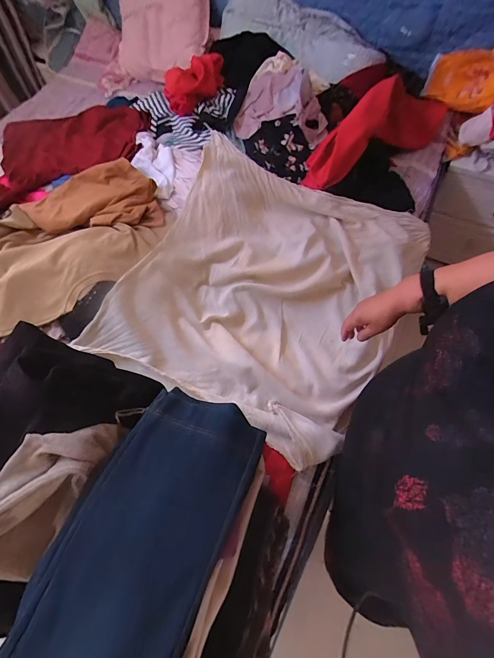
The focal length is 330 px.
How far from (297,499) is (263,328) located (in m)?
0.434

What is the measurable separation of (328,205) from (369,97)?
1.252 feet

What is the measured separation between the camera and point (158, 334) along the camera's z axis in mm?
896

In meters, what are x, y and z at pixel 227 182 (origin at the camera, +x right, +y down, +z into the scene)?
(-0.066, -0.488, 1.087)

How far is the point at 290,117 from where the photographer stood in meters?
1.201

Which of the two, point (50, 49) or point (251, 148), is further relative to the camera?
point (50, 49)

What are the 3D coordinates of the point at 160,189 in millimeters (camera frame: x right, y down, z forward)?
(-284, -460, 1071)

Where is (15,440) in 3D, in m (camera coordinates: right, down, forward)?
(-0.433, 0.209, 0.610)

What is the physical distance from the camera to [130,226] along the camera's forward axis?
1.032m

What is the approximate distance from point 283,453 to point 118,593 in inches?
16.42

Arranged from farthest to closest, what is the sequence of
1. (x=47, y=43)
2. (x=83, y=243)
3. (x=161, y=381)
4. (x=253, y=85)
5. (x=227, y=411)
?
(x=47, y=43)
(x=253, y=85)
(x=83, y=243)
(x=161, y=381)
(x=227, y=411)

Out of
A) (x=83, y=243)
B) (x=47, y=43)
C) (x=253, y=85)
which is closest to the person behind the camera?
(x=83, y=243)

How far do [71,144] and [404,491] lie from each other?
1.533 m

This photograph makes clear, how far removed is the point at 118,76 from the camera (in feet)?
5.271

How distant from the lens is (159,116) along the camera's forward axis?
132.2 cm

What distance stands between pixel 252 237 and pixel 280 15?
1199 millimetres

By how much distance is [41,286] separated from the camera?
2.939 feet

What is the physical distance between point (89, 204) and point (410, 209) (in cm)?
107.5

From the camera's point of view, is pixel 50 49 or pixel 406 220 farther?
pixel 50 49

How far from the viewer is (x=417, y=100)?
1.221 metres

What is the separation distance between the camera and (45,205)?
109.8cm

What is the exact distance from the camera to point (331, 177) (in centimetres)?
105.7

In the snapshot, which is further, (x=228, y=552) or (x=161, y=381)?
(x=161, y=381)
